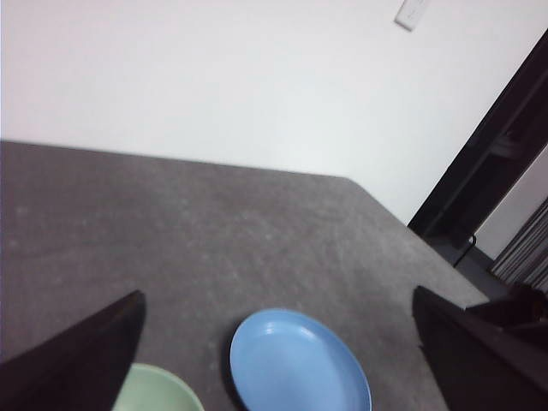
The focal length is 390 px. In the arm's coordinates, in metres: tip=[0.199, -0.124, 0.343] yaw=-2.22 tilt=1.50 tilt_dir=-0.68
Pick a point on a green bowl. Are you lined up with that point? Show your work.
Green bowl: pixel (151, 389)
Spot straight below the gripper: below the picture
Offset right in the picture ≈ -0.024 m
Offset up in the picture ≈ 0.176 m
Picture right, in the arm's axes = (cos(yaw), sin(yaw)) = (cos(-2.22), sin(-2.22)) = (-0.605, -0.797)
Picture up, in the arm's axes = (-sin(yaw), cos(yaw)) = (0.797, -0.605)
Move = offset right * picture right + offset up * picture up = -0.024 * (-0.605, -0.797) + 0.176 * (0.797, -0.605) = (0.155, -0.087) m
Target = tip + move = (0.199, -0.124) + (0.155, -0.087) = (0.354, -0.211) m
Distance to move = sqrt(0.155^2 + (-0.087)^2) = 0.178 m
Lined up (within 0.02 m)? 0.178 >= 0.02, so no
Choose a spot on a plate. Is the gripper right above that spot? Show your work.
Plate: pixel (292, 364)
Spot straight below the gripper: below the picture
Offset right in the picture ≈ 0.145 m
Offset up in the picture ≈ 0.290 m
Picture right, in the arm's axes = (cos(yaw), sin(yaw)) = (cos(-2.22), sin(-2.22)) = (-0.605, -0.797)
Picture up, in the arm's axes = (-sin(yaw), cos(yaw)) = (0.797, -0.605)
Move = offset right * picture right + offset up * picture up = 0.145 * (-0.605, -0.797) + 0.290 * (0.797, -0.605) = (0.143, -0.291) m
Target = tip + move = (0.199, -0.124) + (0.143, -0.291) = (0.342, -0.415) m
Distance to move = sqrt(0.143^2 + (-0.291)^2) = 0.324 m
Lined up (within 0.02 m)? 0.324 >= 0.02, so no
